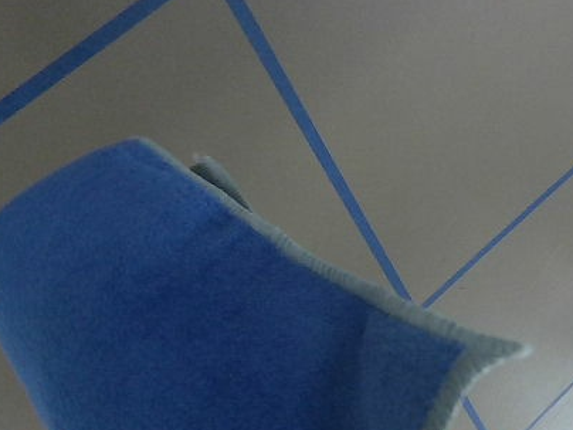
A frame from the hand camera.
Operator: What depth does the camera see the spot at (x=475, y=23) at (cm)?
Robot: Approx. 50.3 cm
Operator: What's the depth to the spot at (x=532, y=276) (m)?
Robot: Approx. 0.722 m
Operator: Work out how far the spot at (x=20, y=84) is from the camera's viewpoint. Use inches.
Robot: Approx. 14.1 in
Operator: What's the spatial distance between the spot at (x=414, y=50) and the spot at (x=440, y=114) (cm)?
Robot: Approx. 6.7 cm
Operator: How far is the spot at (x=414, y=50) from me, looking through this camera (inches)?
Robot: Approx. 19.0 in
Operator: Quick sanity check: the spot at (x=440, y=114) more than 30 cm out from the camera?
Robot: Yes
